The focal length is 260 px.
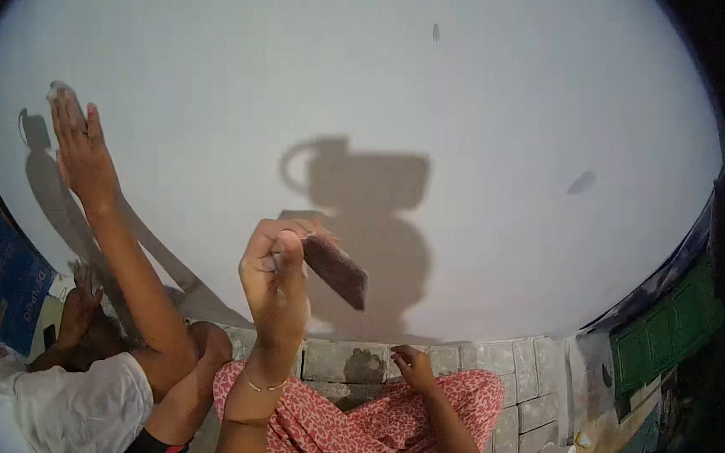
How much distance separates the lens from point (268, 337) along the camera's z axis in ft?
0.642

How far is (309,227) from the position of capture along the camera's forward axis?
0.620ft

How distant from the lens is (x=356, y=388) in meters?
0.556

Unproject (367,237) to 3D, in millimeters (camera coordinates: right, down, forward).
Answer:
(6, 14, 325)

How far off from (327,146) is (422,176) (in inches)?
3.84

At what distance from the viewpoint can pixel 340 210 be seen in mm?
287

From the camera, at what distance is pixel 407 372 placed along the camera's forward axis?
0.470 meters

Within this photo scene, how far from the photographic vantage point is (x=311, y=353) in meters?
0.596

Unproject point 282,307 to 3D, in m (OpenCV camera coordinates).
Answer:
(-0.061, 0.063, 0.187)

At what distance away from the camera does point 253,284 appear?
0.189 metres

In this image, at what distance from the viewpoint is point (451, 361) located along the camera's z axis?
638 mm

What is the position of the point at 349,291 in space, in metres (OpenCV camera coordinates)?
(-0.011, 0.055, 0.214)

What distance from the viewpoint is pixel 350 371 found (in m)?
0.576

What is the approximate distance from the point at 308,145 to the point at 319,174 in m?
0.032
